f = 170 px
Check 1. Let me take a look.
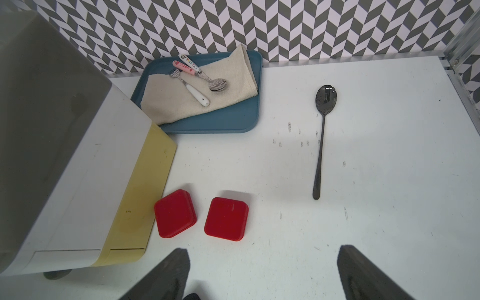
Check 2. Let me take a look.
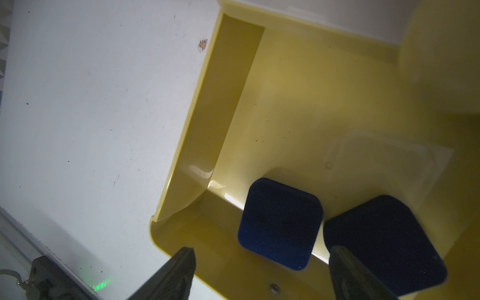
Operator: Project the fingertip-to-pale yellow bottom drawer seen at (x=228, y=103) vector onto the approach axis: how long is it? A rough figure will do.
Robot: 8 centimetres
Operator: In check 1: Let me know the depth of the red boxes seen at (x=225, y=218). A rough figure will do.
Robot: 26 centimetres
